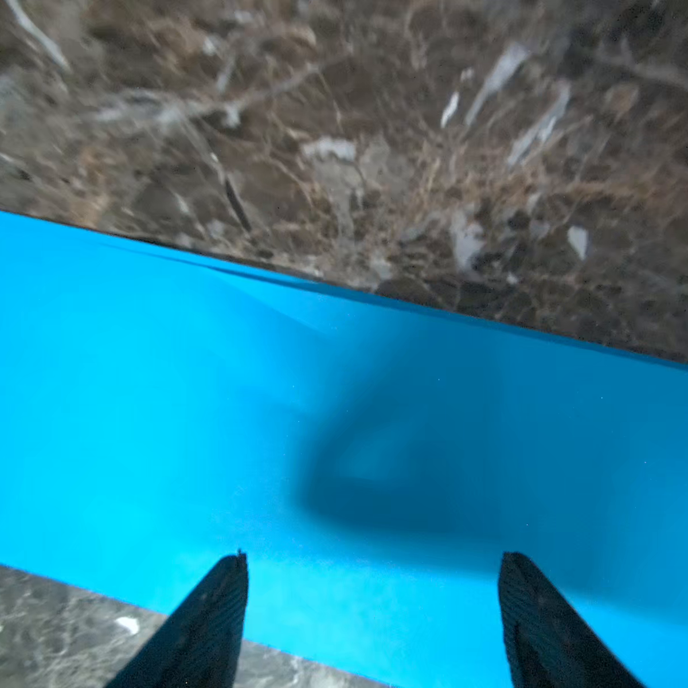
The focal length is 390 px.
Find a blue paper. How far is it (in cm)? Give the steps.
Location: (102, 409)
Edges: (297, 654), (367, 295)
Size in the image = sqrt((367 - 297)^2 + (654 - 295)^2) = 366 px
Real size ≈ 10.7 cm
Depth = focal length * real size / size in the image = 390 * 10.7 / 366 = 11.4 cm
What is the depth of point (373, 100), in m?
0.111
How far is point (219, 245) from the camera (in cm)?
11.7
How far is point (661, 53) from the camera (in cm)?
10.4
